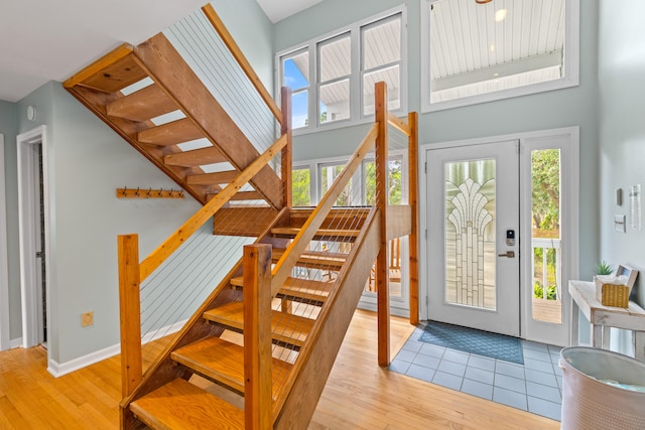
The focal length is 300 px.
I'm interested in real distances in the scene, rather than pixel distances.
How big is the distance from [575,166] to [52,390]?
15.5 ft

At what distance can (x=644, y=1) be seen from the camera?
5.74 ft

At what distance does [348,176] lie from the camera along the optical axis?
77.9 inches

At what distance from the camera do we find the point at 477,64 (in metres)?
3.66

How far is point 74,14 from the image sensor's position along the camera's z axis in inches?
65.2

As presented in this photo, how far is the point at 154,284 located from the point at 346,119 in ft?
9.98

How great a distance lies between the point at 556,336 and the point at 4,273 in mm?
5309

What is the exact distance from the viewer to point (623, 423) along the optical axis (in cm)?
130

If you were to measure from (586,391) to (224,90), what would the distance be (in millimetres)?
4321

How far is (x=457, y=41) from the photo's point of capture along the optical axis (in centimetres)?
368

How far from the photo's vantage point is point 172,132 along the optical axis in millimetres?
2512

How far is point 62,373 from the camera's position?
250 cm

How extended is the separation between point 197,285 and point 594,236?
407 cm

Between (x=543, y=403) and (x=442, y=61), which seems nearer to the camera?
(x=543, y=403)

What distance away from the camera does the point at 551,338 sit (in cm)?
294

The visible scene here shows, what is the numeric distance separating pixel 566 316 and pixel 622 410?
1.88m

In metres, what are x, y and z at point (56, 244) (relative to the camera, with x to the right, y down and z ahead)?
(-2.17, 0.24, 2.48)

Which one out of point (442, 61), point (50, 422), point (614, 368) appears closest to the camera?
point (614, 368)

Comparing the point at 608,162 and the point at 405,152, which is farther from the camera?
the point at 405,152

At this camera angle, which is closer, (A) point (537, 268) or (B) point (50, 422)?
(B) point (50, 422)

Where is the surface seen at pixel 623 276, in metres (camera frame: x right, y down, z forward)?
(1.87, 0.38, 1.89)

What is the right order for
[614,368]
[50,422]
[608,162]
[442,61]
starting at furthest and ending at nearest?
[442,61] > [608,162] > [50,422] > [614,368]

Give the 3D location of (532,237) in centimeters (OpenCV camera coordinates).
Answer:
(207, 22, 299)
